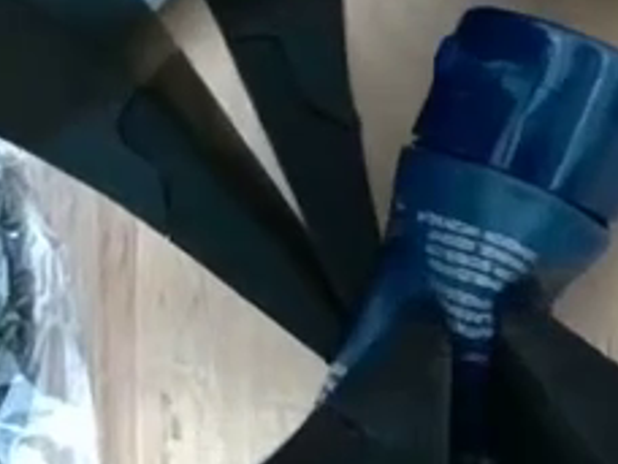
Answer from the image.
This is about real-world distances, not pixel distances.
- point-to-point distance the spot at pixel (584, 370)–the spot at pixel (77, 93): 62 millimeters.
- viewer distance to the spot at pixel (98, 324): 151 millimeters.
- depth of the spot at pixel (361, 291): 116 millimeters.
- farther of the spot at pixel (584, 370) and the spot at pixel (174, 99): The spot at pixel (174, 99).
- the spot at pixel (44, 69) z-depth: 98 millimeters.
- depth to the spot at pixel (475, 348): 96 millimeters.
